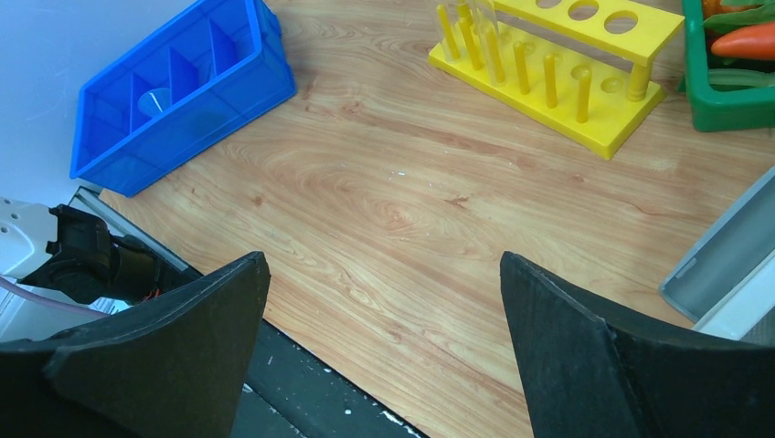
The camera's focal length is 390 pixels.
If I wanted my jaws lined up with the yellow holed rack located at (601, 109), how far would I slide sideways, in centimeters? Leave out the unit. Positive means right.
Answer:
20.2
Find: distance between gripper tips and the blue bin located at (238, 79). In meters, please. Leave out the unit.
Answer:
0.439
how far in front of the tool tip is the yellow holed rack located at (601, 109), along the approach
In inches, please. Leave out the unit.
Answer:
8.6
